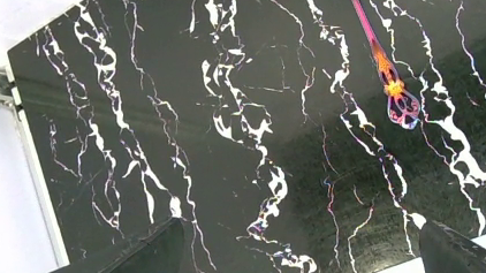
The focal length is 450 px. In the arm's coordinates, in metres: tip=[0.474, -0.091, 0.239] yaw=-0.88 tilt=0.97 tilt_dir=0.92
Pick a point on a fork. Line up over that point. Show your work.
Fork: at (365, 25)
Where the gripper would land: (388, 215)
Gap right in the picture ≈ -0.018 m
Gap up in the picture ≈ 0.155 m
Picture right, in the arm's axes = (cos(yaw), sin(yaw)) = (cos(-0.88), sin(-0.88)) = (0.637, -0.771)
Picture up, in the arm's axes = (-sin(yaw), cos(yaw)) = (0.771, 0.637)
Move = gap right × picture right + gap up × picture up = -0.018 × (0.637, -0.771) + 0.155 × (0.771, 0.637) = (0.108, 0.113) m
Goal = tip + move = (0.474, -0.091) + (0.108, 0.113) = (0.582, 0.022) m
Length of the move = √(0.108² + 0.113²) = 0.156 m
Lined up to begin with (within 0.02 m)? 0.156 ≥ 0.02, so no
